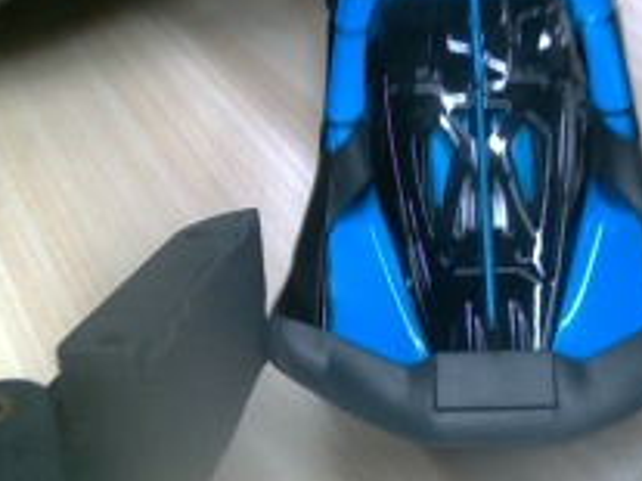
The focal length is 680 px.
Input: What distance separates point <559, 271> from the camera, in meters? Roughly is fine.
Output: 0.10
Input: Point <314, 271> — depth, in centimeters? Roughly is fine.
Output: 11
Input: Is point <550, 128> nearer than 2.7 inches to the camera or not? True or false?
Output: false
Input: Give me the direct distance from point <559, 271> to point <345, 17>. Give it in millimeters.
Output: 77
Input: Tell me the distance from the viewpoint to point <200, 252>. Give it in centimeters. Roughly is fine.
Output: 8
